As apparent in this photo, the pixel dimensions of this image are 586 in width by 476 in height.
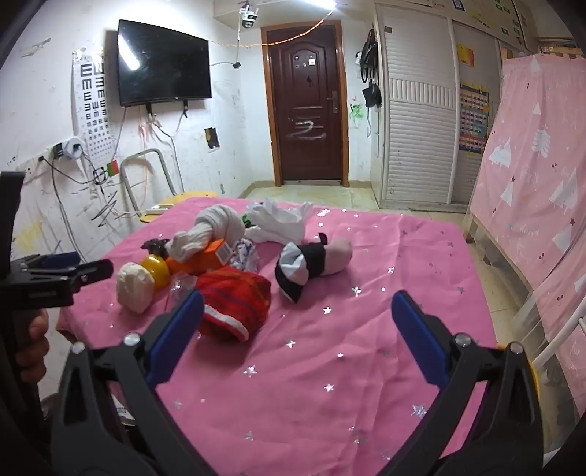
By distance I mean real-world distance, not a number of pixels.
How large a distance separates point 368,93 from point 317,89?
83.0cm

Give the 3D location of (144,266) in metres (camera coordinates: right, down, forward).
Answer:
(-0.183, 0.043, 0.222)

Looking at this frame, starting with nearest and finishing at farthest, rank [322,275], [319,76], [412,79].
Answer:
[322,275] → [412,79] → [319,76]

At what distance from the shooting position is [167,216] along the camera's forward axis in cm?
42.9

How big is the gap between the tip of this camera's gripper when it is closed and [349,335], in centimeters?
8.8

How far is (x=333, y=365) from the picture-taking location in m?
0.155

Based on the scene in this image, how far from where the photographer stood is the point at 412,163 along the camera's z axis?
5.926ft

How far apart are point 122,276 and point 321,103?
2618 millimetres

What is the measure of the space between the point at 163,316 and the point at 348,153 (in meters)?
2.630

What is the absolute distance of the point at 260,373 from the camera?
0.496ft

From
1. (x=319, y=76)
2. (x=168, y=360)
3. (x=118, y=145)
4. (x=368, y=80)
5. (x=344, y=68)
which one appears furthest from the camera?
(x=319, y=76)

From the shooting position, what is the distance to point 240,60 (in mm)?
2033

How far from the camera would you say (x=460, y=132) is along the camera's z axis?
1.559 meters

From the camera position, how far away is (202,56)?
1266mm

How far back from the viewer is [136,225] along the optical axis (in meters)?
1.036

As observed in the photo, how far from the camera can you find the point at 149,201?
1129 mm

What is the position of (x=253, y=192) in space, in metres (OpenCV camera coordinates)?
(-0.526, -0.463, 2.675)

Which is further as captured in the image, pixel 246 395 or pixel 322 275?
pixel 322 275

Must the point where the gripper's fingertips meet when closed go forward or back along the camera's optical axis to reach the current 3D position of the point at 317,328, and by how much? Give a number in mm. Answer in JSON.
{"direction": "forward", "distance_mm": 62}

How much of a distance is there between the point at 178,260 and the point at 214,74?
2.135 metres

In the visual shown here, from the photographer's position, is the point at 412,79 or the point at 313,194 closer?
the point at 412,79

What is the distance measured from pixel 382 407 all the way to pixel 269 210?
0.860 feet

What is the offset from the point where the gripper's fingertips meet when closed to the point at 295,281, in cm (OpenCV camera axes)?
(-0.2, 1.2, 8.7)

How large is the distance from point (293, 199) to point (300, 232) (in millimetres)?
2118

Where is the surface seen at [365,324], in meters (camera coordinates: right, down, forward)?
(0.063, 0.086, 0.189)

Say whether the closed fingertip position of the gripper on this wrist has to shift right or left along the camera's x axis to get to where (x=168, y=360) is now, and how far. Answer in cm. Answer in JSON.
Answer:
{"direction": "left", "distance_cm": 5.2}

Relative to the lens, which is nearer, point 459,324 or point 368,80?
point 459,324
